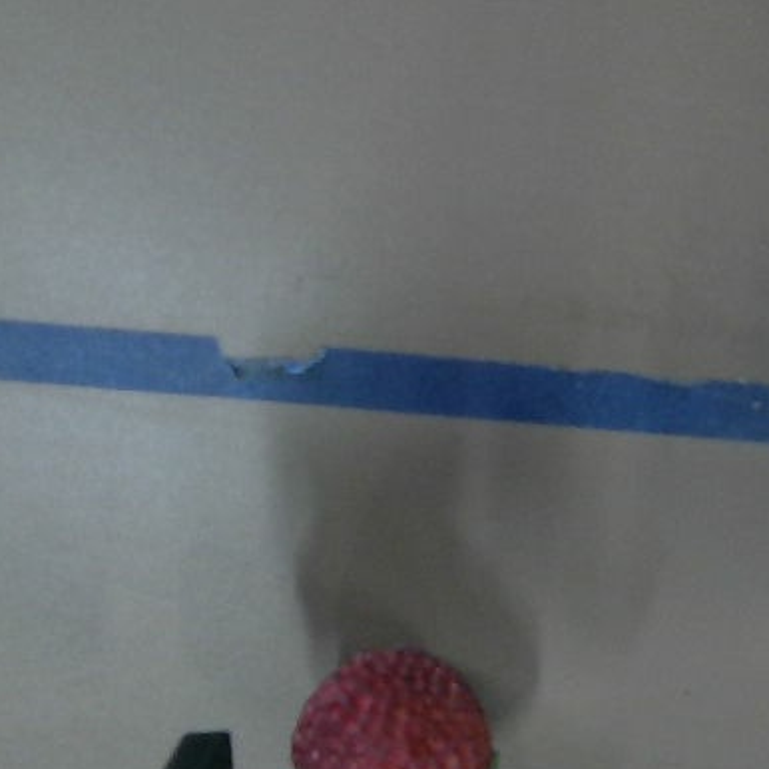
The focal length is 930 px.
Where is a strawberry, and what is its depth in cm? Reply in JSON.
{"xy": [389, 750], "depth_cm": 13.4}
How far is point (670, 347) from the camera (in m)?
0.140
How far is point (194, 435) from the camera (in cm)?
14.6
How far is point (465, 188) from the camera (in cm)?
13.1
